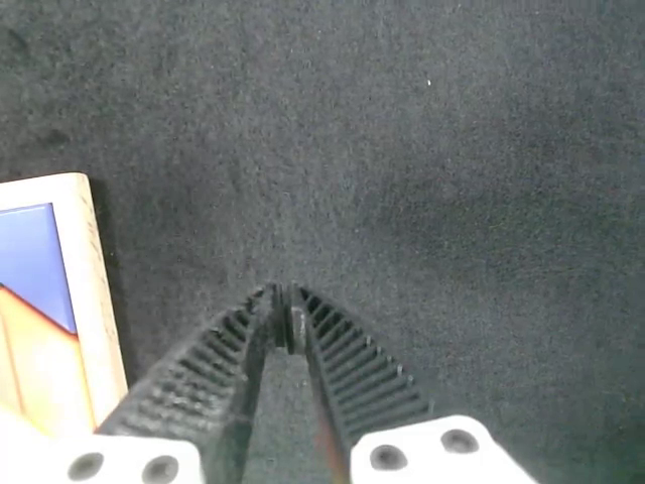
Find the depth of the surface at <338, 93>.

Approximately 16.5 cm.

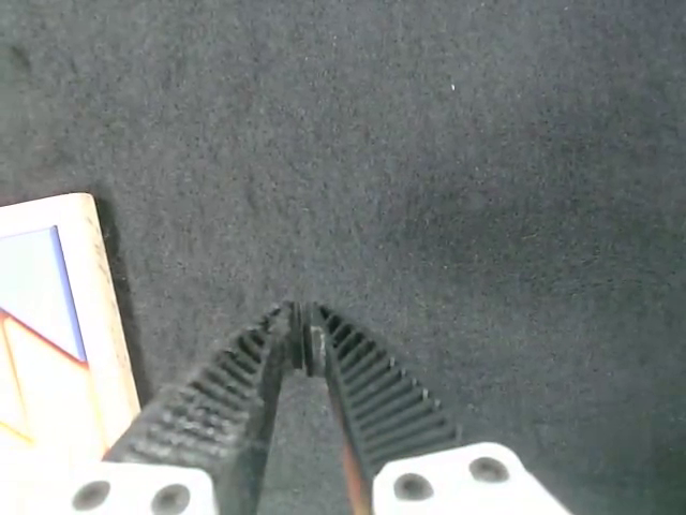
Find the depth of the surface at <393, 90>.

Approximately 16.5 cm.

